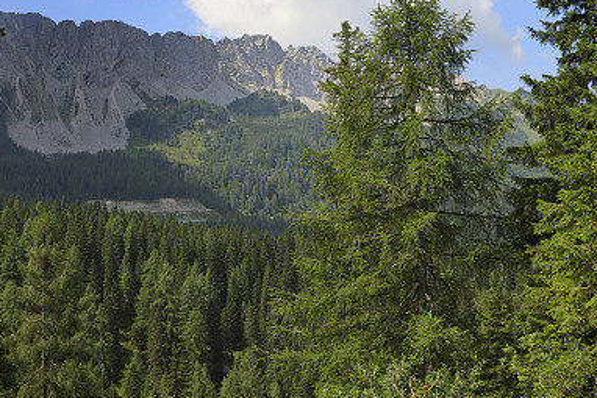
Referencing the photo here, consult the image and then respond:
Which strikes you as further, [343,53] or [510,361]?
[343,53]

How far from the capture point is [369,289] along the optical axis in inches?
462

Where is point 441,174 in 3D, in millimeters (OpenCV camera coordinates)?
(3325, -576, 11149)

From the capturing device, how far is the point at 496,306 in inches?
513

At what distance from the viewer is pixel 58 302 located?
26330mm

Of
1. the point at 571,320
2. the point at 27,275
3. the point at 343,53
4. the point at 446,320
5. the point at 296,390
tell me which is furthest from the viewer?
the point at 296,390

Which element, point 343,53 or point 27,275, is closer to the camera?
point 343,53

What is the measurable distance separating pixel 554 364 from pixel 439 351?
268 centimetres

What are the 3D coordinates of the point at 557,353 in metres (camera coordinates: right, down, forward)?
(5.49, 3.28, 9.98)

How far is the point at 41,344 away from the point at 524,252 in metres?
21.6

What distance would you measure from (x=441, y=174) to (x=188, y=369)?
70.6 metres

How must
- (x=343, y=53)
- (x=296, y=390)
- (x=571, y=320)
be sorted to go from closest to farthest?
(x=571, y=320), (x=343, y=53), (x=296, y=390)

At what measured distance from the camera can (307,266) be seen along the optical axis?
13.2 metres

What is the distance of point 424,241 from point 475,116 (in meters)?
3.47

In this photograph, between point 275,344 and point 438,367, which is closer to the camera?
point 438,367

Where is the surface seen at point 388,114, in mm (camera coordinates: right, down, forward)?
(2349, -2139, 12505)

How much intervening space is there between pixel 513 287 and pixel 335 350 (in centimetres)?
569

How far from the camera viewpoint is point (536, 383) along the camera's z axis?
9635 millimetres

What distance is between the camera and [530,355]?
9948 mm

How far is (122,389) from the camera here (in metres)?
66.5

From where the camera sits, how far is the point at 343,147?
1267 cm

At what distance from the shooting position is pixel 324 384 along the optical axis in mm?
12337

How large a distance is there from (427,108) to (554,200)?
14.4ft
